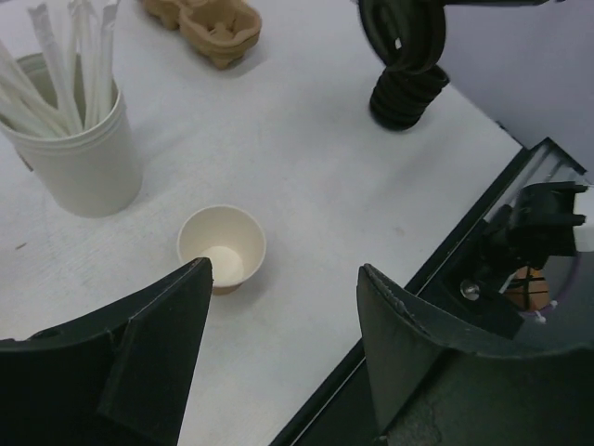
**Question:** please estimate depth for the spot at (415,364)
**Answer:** I'd estimate 75 millimetres.

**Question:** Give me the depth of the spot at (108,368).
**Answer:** 71 millimetres, roughly.

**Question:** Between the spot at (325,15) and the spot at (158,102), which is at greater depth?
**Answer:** The spot at (325,15).

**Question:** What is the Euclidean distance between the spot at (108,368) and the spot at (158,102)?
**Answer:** Roughly 523 millimetres in a straight line.

